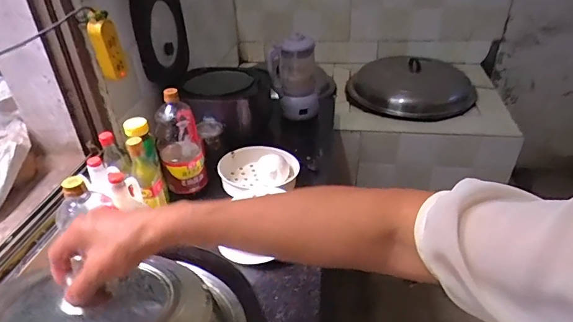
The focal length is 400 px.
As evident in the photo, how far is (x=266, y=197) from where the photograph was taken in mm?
385

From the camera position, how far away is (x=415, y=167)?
60.57 inches

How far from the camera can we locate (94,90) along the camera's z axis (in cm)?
95.1

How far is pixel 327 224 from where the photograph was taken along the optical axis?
0.366 m

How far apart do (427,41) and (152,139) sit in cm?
134.9

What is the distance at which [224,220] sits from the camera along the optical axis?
1.205 feet

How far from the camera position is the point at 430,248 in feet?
0.999

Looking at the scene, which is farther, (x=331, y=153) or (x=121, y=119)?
(x=331, y=153)

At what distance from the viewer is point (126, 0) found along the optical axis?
97.0 cm

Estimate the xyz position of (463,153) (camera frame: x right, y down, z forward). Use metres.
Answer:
(0.659, -0.029, 1.492)

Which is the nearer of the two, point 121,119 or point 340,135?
point 121,119

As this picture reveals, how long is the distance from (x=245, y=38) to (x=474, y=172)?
1139 mm

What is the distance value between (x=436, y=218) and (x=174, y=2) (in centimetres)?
107.4

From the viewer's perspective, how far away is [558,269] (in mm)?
245

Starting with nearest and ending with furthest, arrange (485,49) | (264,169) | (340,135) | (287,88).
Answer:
(264,169), (287,88), (340,135), (485,49)

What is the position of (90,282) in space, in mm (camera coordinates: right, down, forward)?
(-184, 114, 376)

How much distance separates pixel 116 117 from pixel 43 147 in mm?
241

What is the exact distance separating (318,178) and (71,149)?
684 mm

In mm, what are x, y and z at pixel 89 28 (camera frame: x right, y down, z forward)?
(-418, -281, 851)

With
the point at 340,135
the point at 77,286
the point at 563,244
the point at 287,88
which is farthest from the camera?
the point at 340,135

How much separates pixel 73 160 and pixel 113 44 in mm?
340

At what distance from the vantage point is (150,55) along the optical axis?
43.18 inches

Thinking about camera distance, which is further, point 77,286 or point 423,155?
point 423,155
